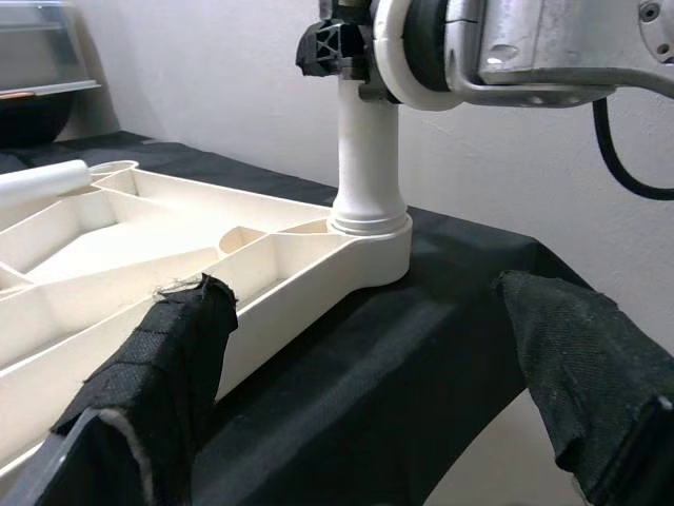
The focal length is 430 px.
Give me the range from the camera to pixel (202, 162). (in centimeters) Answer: 69.5 cm.
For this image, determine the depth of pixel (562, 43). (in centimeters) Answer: 14.3 cm.
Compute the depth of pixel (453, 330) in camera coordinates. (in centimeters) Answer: 25.3 cm.
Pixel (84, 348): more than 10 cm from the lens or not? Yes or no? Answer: Yes.
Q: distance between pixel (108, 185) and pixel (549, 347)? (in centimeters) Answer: 43.5 cm.
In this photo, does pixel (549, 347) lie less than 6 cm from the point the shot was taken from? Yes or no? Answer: No.
